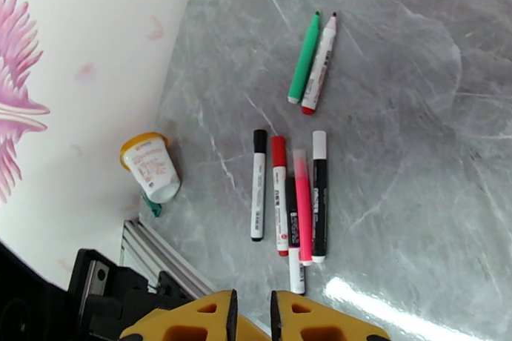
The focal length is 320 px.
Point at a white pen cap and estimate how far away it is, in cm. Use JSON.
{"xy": [319, 136], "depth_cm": 34.2}
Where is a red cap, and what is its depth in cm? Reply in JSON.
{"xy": [278, 141], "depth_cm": 38.4}
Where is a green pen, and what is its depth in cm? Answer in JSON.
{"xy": [303, 67], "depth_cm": 36.9}
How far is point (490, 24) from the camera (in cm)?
21.7
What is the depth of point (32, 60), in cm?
49.3
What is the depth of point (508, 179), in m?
0.20
